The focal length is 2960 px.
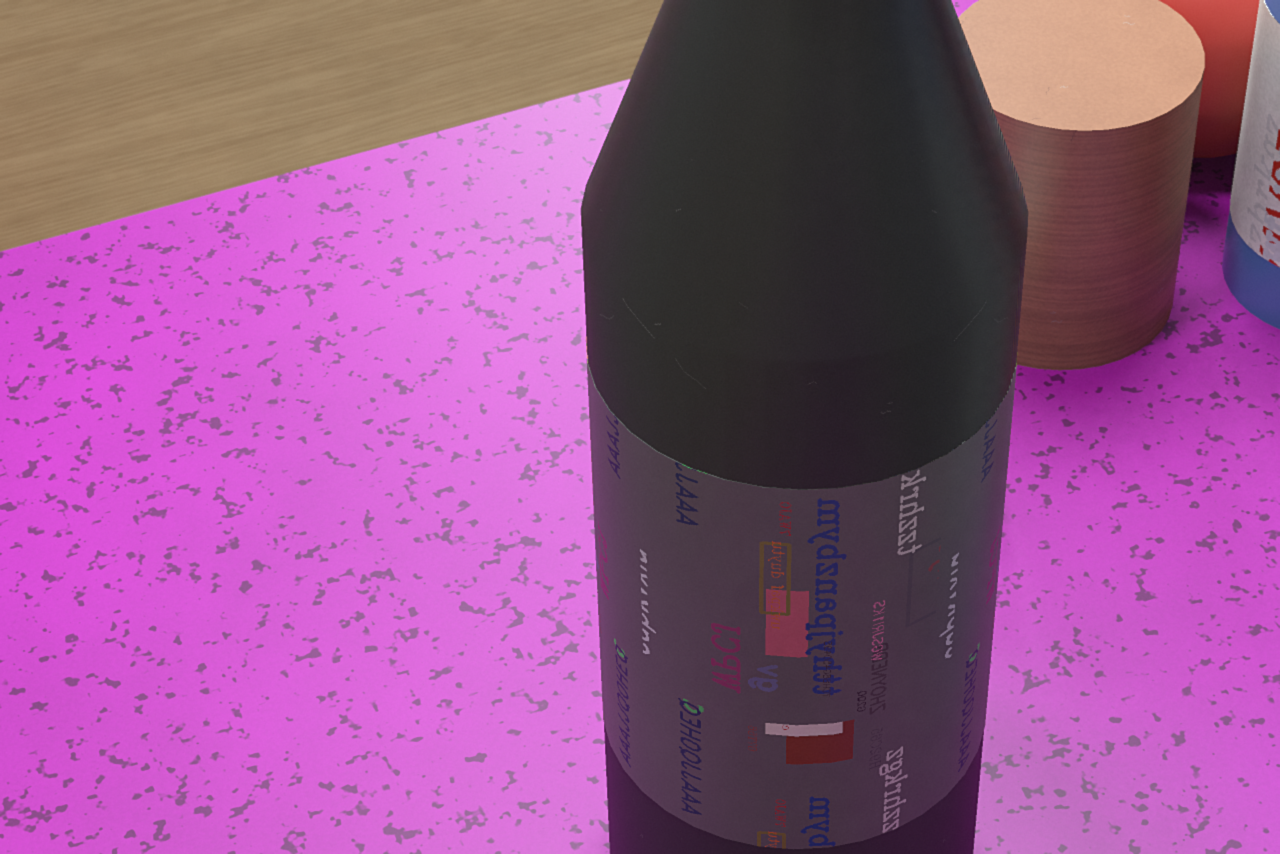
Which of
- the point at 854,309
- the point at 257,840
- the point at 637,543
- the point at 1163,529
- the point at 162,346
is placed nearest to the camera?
the point at 854,309

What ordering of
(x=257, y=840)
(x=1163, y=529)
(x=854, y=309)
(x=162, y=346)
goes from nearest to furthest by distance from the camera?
1. (x=854, y=309)
2. (x=257, y=840)
3. (x=1163, y=529)
4. (x=162, y=346)

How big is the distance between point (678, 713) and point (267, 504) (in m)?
0.149

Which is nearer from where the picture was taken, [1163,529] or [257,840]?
[257,840]

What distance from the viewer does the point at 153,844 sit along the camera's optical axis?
1.631 feet

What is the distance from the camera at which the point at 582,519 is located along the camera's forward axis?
551mm

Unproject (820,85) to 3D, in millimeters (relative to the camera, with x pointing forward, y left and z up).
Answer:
(361, -22, 42)

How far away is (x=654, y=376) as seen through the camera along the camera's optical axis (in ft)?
1.274

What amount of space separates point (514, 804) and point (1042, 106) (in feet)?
0.528

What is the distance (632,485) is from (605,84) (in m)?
1.704

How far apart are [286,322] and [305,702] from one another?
102 millimetres

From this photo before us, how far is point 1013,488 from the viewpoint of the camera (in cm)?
55.5

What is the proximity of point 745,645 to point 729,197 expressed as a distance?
0.074m

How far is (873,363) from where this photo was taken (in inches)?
14.87

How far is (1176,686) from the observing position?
1.699ft

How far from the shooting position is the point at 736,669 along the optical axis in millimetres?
418

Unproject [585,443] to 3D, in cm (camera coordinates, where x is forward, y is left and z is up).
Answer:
(56.6, 1.0, -0.3)

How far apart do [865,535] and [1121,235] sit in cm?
17.7

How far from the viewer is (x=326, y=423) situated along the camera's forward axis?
22.51 inches

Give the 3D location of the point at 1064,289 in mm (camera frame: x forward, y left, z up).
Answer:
(564, -81, 26)

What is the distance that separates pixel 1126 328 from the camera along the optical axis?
57.5cm

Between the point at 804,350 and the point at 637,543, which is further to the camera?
the point at 637,543
